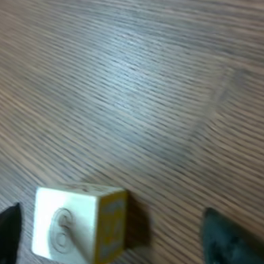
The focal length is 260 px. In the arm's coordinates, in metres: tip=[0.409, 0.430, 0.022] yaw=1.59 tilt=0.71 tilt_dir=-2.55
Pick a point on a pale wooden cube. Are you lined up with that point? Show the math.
Pale wooden cube: pixel (71, 230)
Where the gripper would land if lowered straight down: (138, 208)
Offset right in the picture ≈ -0.018 m
Offset up in the picture ≈ -0.006 m
Picture right, in the arm's axes = (cos(yaw), sin(yaw)) = (cos(1.59), sin(1.59)) = (-0.019, 1.000)
Picture up, in the arm's axes = (-sin(yaw), cos(yaw)) = (-1.000, -0.019)
Move = offset right × picture right + offset up × picture up = -0.018 × (-0.019, 1.000) + (-0.006) × (-1.000, -0.019) = (0.006, -0.018) m
Goal = tip + move = (0.409, 0.430) + (0.006, -0.018) = (0.415, 0.412) m
Distance to move = √(0.006² + (-0.018)²) = 0.019 m
Lined up (within 0.02 m)? 0.019 < 0.02, so yes
